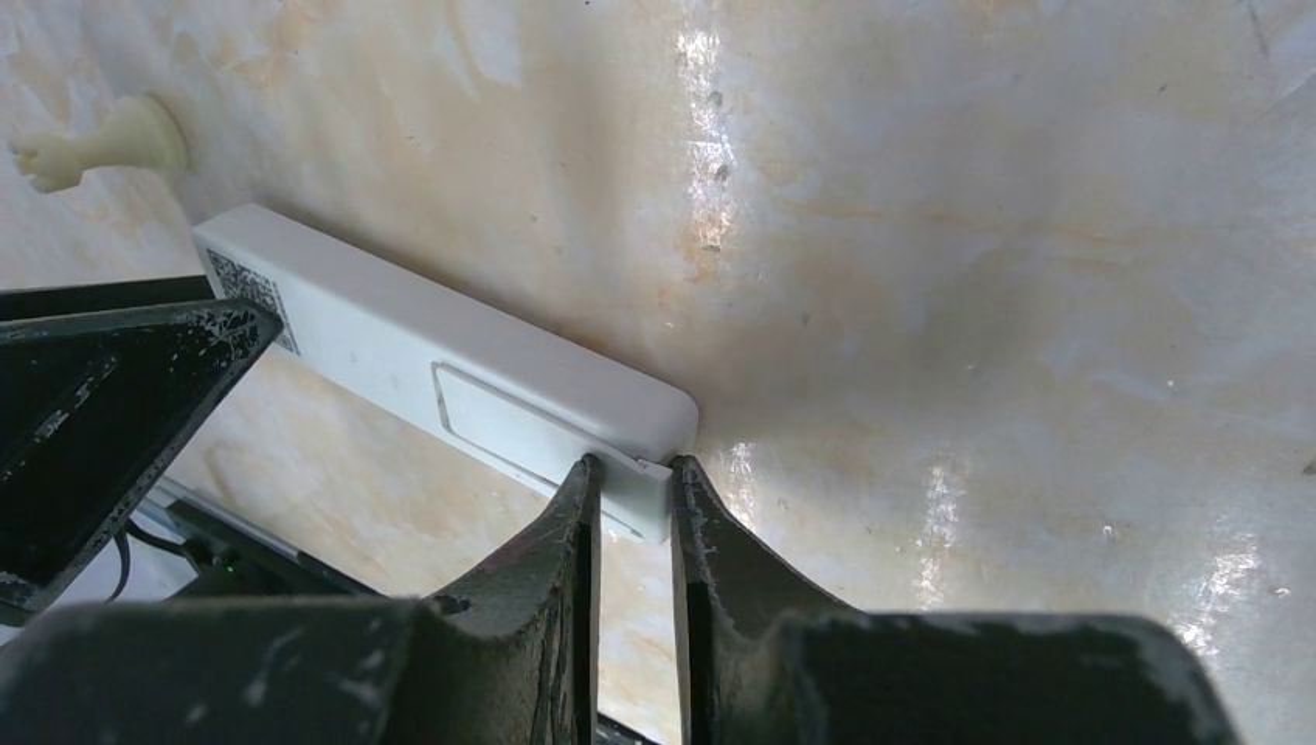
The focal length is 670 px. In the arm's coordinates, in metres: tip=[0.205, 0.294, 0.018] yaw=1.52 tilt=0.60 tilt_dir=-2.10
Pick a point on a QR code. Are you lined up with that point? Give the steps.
QR code: pixel (244, 283)
Spot straight below the gripper: (640, 469)
Error right in the image ≈ -0.122 m
Error up in the image ≈ 0.019 m
Image right, in the arm's axes = (cos(yaw), sin(yaw)) = (cos(1.52), sin(1.52)) = (0.051, 0.999)
Image up, in the arm's axes = (-sin(yaw), cos(yaw)) = (-0.999, 0.051)
Move = error right × image right + error up × image up = -0.122 × (0.051, 0.999) + 0.019 × (-0.999, 0.051) = (-0.025, -0.121) m
New position = tip + move = (0.205, 0.294) + (-0.025, -0.121) = (0.180, 0.173) m
Length of the move = √((-0.025)² + (-0.121)²) = 0.124 m
Lined up (within 0.02 m)? 0.124 ≥ 0.02, so no
